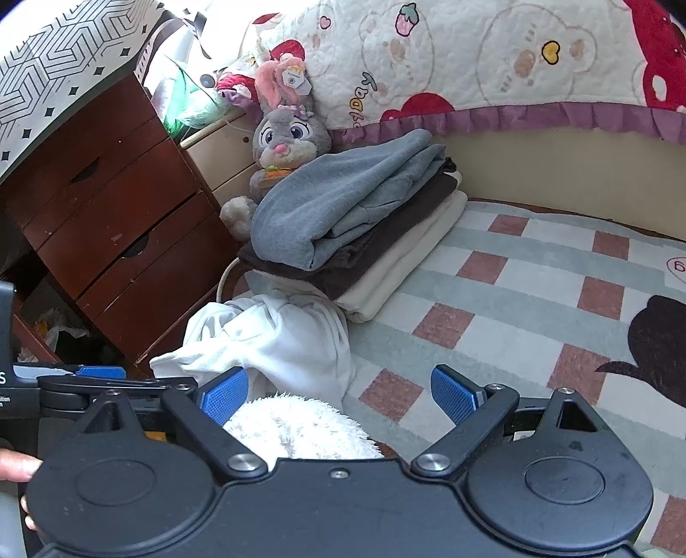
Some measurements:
1. Where along the depth axis is the point at (x=183, y=86), counting from the camera? [centimetres]
62.6
2. What distance is the point at (x=156, y=247) from the camera at? [centimetres]
54.3
3. I want to know how far the point at (x=353, y=434) is from the camera. [centimetres]
18.6
4. How far is the point at (x=487, y=353) to the point at (x=156, y=247)? [centimetres]
58.6
5. What's the depth to the point at (x=389, y=355)? [centimetres]
42.1
6. Give me the range from the camera to the point at (x=487, y=353). [centimetres]
35.6
7. Is the point at (x=553, y=201) or the point at (x=470, y=168) the nearer one?
point at (x=553, y=201)
8. Calculate the distance from the point at (x=389, y=355) to the point at (x=183, y=86). [centimetres]
80.8
